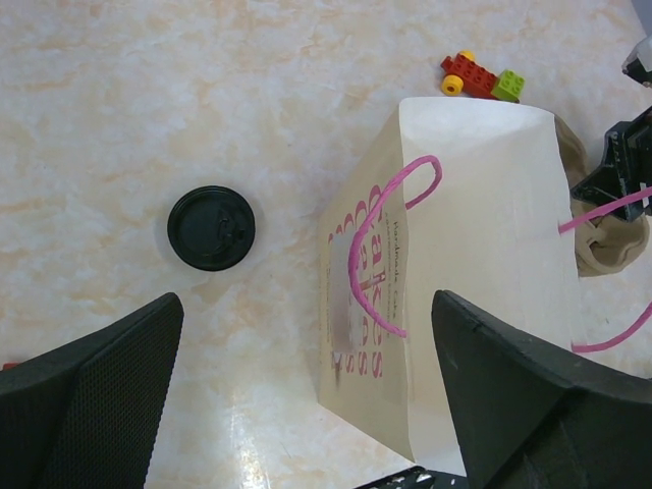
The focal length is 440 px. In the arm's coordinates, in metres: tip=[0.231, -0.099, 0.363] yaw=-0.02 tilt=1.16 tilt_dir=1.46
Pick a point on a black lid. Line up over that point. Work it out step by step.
Black lid: pixel (211, 221)
Going straight down, the gripper lands at: (243, 351)
Offset right in the image: about -0.042 m
Offset up in the image: about 0.137 m
Image right, in the arm's axes = (cos(yaw), sin(yaw)) = (cos(-0.02), sin(-0.02)) = (1.000, -0.020)
Image up, in the arm's axes = (-sin(yaw), cos(yaw)) = (0.020, 1.000)
Move = offset right * image right + offset up * image up = -0.042 * (1.000, -0.020) + 0.137 * (0.020, 1.000) = (-0.039, 0.138) m
New position = tip + move = (0.231, -0.099) + (-0.039, 0.138) = (0.192, 0.039) m
Length of the move = sqrt((-0.039)^2 + 0.138^2) = 0.143 m
Lined up before the move (within 0.02 m)? 0.143 >= 0.02, so no
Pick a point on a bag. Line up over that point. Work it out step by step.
Bag: pixel (469, 234)
Going straight down, the gripper lands at: (243, 351)
Offset right in the image: about 0.139 m
Offset up in the image: about 0.070 m
Image right, in the arm's axes = (cos(yaw), sin(yaw)) = (cos(-0.02), sin(-0.02)) = (1.000, -0.020)
Image up, in the arm's axes = (-sin(yaw), cos(yaw)) = (0.020, 1.000)
Move = offset right * image right + offset up * image up = 0.139 * (1.000, -0.020) + 0.070 * (0.020, 1.000) = (0.140, 0.067) m
New position = tip + move = (0.231, -0.099) + (0.140, 0.067) = (0.371, -0.032) m
Length of the move = sqrt(0.140^2 + 0.067^2) = 0.155 m
Lined up before the move (within 0.02 m)? 0.155 >= 0.02, so no
